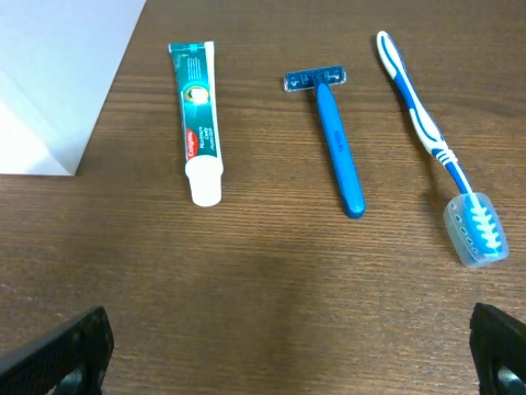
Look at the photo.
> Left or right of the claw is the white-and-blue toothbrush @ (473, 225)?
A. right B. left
A.
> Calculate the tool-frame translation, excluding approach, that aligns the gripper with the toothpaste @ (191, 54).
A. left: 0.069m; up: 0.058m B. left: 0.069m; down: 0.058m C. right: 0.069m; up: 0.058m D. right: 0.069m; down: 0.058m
A.
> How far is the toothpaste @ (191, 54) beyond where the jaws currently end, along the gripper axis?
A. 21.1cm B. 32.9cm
A.
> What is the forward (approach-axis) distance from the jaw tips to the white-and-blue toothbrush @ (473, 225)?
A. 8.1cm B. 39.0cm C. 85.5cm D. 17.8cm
A.
